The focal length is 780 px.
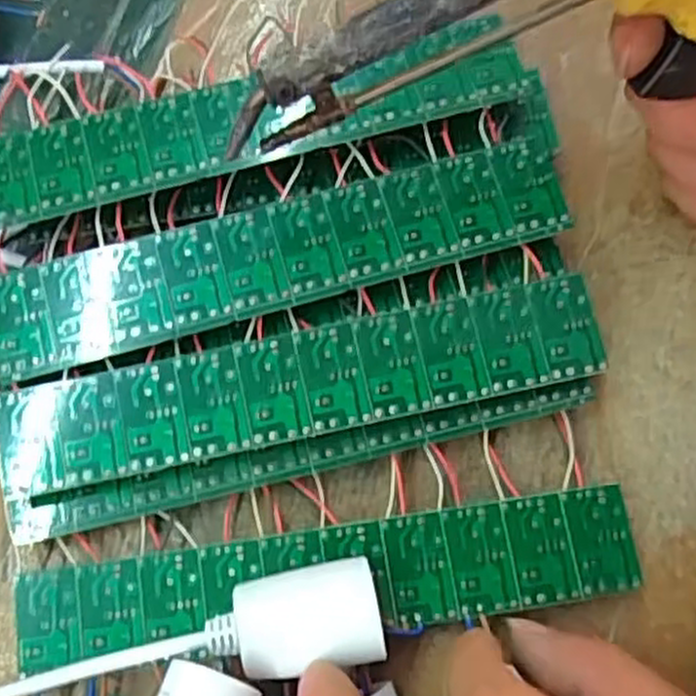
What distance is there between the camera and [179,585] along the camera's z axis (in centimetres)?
25.4

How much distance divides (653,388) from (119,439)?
0.19 meters

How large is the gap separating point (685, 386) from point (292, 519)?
15.2 cm

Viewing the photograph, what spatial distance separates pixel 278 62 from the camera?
0.22 metres

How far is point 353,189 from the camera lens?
0.921 feet

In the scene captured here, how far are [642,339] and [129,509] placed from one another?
0.20 metres

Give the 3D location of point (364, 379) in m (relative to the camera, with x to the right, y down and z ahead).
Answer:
(0.005, 0.011, 0.263)

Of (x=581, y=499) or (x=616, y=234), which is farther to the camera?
(x=616, y=234)

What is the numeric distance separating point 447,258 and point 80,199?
0.13 m

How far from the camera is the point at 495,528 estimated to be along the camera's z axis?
263mm

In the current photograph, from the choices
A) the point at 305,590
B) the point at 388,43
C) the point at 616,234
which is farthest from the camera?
the point at 616,234

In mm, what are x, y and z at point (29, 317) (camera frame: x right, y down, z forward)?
(-109, -11, 264)

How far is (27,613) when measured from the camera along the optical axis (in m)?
0.25

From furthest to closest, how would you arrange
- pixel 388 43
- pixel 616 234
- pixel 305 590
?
pixel 616 234 > pixel 305 590 > pixel 388 43

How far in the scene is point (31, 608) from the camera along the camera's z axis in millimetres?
250

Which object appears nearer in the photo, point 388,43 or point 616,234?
point 388,43

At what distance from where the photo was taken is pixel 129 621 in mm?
250

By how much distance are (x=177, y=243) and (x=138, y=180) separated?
2.8 centimetres

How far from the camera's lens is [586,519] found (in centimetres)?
26.4

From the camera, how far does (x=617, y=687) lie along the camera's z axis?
0.738 feet

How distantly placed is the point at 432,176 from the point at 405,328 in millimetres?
58

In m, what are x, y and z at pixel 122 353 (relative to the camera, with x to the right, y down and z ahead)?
(-0.077, 0.002, 0.263)

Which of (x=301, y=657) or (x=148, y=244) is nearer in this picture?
(x=301, y=657)
